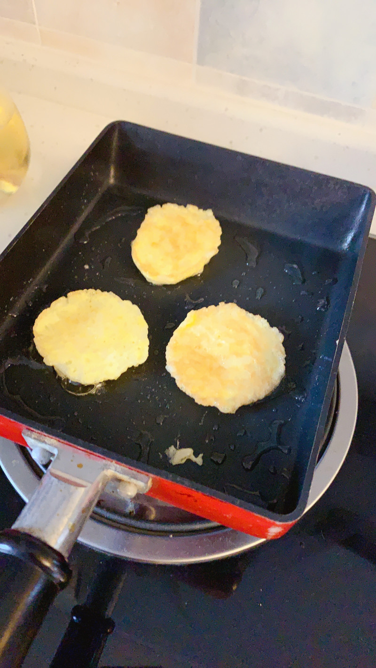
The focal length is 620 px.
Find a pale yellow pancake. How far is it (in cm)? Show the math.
Pixel: (225, 357)
Edge pixels: (166, 350), (283, 363)
Span in the image = √((283 - 166)² + (363 - 350)²) = 118 px
True span ≈ 6.6 cm
Depth = focal length × true span / span in the image = 620 × 6.6 / 118 = 34.7 cm
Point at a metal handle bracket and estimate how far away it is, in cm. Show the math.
Pixel: (71, 491)
Edge pixels: (19, 530), (113, 462)
Span in the image = √((113 - 19)² + (530 - 462)²) = 116 px
True span ≈ 4.8 cm
Depth = focal length × true span / span in the image = 620 × 4.8 / 116 = 25.7 cm
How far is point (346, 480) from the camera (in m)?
0.321
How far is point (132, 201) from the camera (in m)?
0.408
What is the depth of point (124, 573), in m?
0.295
